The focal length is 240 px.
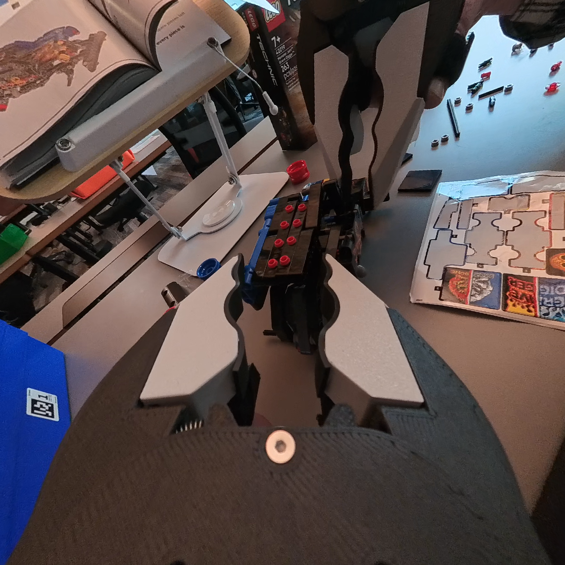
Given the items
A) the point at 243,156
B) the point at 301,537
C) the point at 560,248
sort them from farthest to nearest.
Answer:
the point at 243,156 > the point at 560,248 > the point at 301,537

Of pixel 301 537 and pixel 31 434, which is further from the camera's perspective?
pixel 31 434

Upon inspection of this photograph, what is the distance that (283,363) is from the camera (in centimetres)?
19.2

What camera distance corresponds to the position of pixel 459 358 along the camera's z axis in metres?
0.14

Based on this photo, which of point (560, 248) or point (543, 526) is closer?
point (543, 526)

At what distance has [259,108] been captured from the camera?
132.81 inches

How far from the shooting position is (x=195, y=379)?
66 mm

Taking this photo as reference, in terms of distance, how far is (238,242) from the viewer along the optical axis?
1.086 feet

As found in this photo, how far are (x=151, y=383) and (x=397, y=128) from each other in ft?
0.58

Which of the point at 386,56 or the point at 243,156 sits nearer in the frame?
the point at 386,56

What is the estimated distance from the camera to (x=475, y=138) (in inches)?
10.07

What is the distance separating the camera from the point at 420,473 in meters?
0.04

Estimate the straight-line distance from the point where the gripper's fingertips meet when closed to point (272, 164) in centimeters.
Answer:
35.7

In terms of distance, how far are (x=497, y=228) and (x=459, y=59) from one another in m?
0.12

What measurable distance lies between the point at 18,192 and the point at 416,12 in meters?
0.34

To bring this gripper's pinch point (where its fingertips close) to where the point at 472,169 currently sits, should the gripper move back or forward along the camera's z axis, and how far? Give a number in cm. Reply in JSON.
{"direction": "forward", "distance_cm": 8.0}

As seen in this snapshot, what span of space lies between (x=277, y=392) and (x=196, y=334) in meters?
0.12

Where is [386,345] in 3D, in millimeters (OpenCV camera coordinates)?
(34, 20, 77)

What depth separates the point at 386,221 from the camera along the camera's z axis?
237mm

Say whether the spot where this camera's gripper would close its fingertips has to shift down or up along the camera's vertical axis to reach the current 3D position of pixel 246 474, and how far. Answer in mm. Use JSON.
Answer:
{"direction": "down", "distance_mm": 52}

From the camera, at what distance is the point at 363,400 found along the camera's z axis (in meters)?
0.06

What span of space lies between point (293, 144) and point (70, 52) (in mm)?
303

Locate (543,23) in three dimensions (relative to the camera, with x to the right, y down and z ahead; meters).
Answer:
(0.199, -0.197, 0.180)

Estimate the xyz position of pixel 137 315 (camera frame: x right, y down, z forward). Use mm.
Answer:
(-200, 45, 328)

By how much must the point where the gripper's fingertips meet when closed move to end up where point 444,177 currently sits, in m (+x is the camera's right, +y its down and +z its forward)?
(0.164, -0.091, 0.088)

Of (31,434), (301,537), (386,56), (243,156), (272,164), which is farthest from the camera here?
(243,156)

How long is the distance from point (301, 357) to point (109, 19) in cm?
39.3
